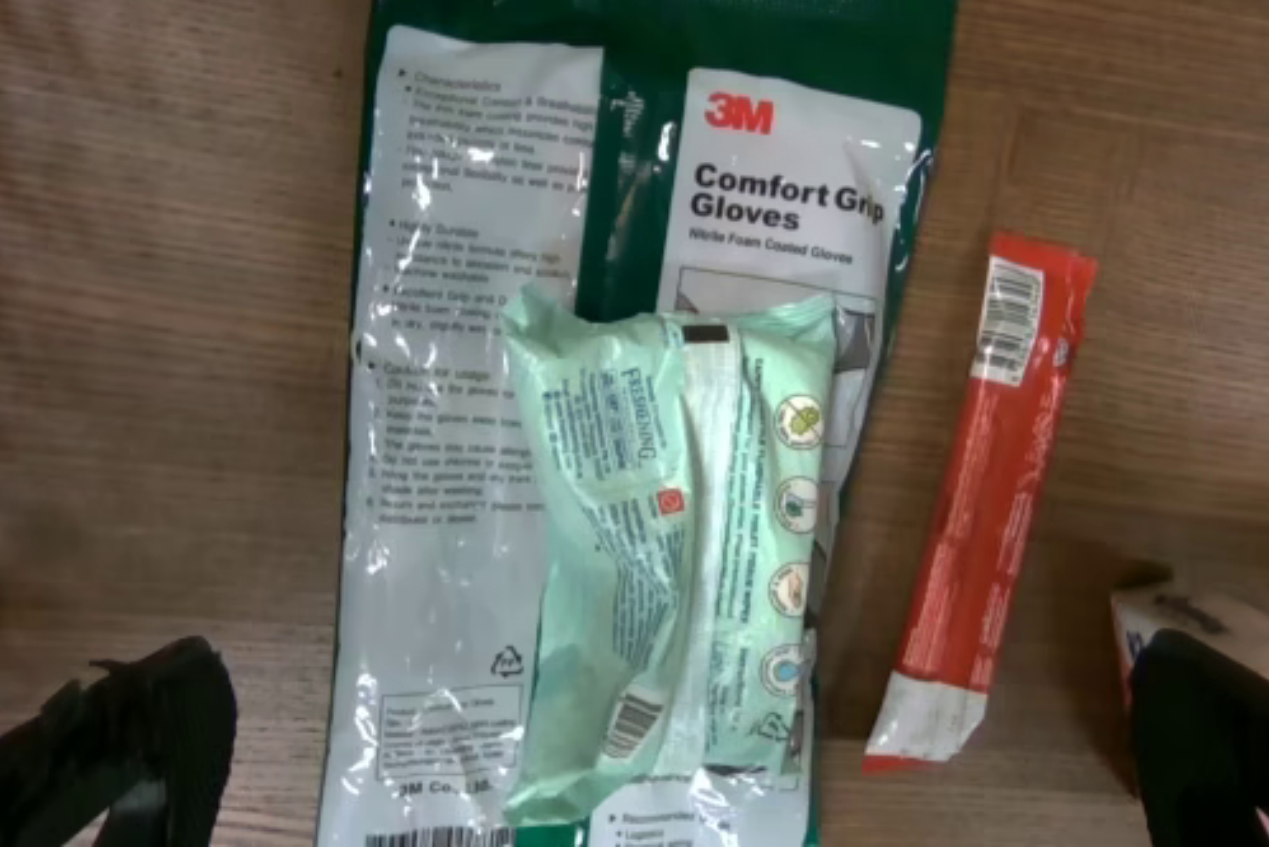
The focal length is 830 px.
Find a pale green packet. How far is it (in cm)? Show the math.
Location: (675, 398)
Opposite edges: (670, 314), (670, 771)
Size in the image = 771 − 314 = 457 px
Actual size ≈ 10.8 cm
Depth = focal length × actual size / size in the image = 830 × 10.8 / 457 = 19.6 cm
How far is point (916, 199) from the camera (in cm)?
21.4
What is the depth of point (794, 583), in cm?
18.6
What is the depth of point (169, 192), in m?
0.199
